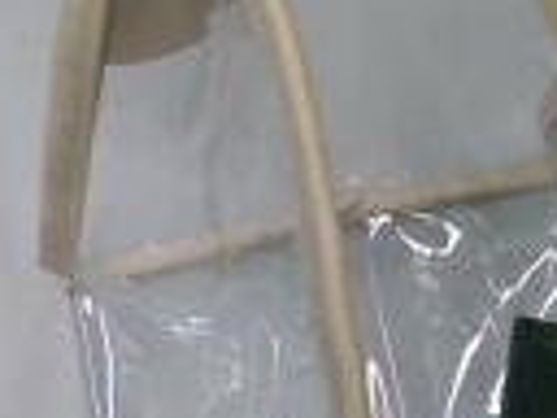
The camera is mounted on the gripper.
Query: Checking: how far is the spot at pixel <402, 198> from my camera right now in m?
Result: 0.346 meters
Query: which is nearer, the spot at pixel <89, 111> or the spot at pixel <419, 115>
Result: the spot at pixel <89, 111>
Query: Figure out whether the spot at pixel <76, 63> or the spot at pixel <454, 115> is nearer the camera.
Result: the spot at pixel <76, 63>
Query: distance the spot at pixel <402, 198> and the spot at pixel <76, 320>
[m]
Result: 0.123 meters
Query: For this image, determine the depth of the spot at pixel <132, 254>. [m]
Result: 0.329 meters
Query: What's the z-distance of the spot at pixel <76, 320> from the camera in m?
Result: 0.323 meters
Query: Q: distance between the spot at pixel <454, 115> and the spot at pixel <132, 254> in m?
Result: 0.130 meters
